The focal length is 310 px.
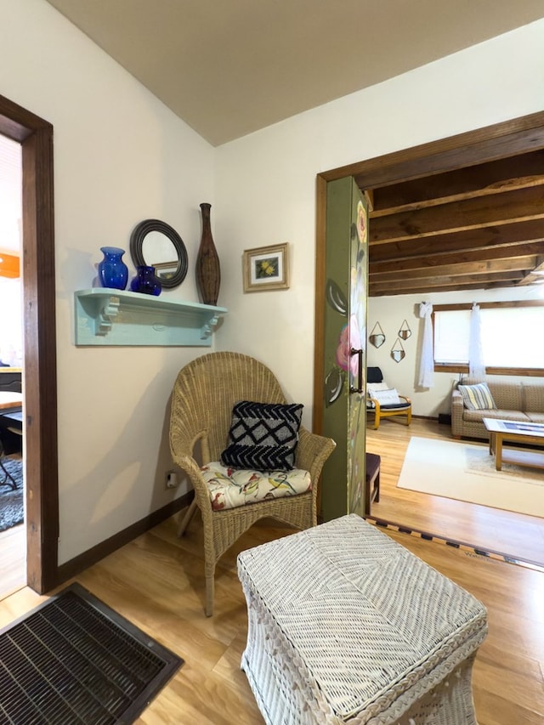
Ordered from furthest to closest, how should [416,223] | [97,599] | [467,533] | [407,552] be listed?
[416,223] > [467,533] > [97,599] > [407,552]

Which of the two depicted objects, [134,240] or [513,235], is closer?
[134,240]

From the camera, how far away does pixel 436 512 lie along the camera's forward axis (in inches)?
87.3

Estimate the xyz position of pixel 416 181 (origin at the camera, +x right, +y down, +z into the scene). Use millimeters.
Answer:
(1001, -1251, 2123)

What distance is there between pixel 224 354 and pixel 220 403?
1.00 feet

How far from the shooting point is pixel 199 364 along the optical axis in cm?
178

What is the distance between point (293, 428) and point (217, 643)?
2.97 feet

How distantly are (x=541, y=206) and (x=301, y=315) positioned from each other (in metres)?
1.90

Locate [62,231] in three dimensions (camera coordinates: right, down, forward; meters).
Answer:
(-0.93, -0.58, 1.37)

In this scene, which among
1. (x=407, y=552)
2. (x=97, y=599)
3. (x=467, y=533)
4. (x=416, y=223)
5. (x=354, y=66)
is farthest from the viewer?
(x=416, y=223)

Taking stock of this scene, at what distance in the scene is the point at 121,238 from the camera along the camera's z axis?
162 cm

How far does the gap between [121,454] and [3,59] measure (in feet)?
5.69

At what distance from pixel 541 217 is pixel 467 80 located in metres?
1.40

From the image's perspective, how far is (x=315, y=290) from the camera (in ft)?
5.88

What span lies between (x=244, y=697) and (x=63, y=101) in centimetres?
239

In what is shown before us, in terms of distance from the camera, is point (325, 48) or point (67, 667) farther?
point (325, 48)

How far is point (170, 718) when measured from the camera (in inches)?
35.5

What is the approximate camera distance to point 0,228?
3.45 meters

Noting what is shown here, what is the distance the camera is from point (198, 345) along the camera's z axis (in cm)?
213

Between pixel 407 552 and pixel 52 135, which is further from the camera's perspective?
pixel 52 135

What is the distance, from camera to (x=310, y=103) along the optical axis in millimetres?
1788

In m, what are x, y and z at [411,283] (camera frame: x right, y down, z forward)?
(2.13, -1.20, 4.68)

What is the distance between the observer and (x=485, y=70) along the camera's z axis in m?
1.42
